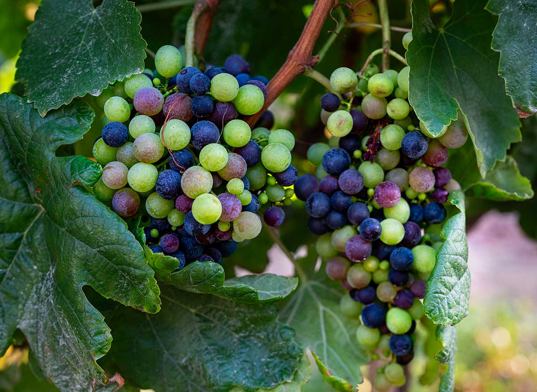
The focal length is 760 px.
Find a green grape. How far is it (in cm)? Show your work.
Pixel: (168, 61)
Edges: (166, 45), (170, 77)
Span in the image = sqrt((170 - 166)^2 + (77 - 45)^2) = 32 px
Actual span: about 1.6 cm
Distance from the camera = focal length * actual span / span in the image = 760 * 1.6 / 32 = 38.0 cm
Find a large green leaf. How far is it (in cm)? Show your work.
Pixel: (324, 324)
Edges: (297, 261), (352, 387)
Span in the image = sqrt((352 - 297)^2 + (387 - 261)^2) = 137 px
Actual span: about 8.6 cm
Distance from the camera = focal length * actual span / span in the image = 760 * 8.6 / 137 = 47.7 cm
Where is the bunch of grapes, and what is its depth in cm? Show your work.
Pixel: (377, 206)
Edges: (372, 67), (385, 389)
Span in the image = sqrt((385 - 372)^2 + (389 - 67)^2) = 322 px
Actual span: about 17.5 cm
Distance from the camera = focal length * actual span / span in the image = 760 * 17.5 / 322 = 41.3 cm
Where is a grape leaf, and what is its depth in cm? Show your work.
Pixel: (450, 271)
Edges: (443, 325), (459, 190)
Span in the image = sqrt((459 - 443)^2 + (325 - 190)^2) = 136 px
Actual span: about 6.7 cm
Distance from the camera = focal length * actual span / span in the image = 760 * 6.7 / 136 = 37.4 cm
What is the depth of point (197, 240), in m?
0.38
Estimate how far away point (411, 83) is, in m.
0.39
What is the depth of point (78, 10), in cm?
42.4
